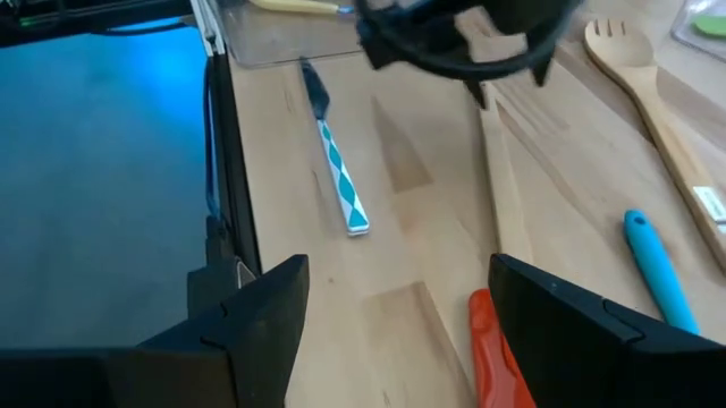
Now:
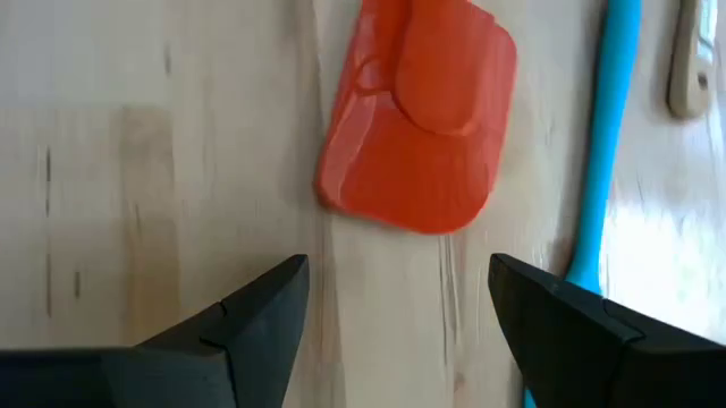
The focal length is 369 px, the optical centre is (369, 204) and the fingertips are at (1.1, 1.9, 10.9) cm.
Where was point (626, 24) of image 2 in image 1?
[646, 242]
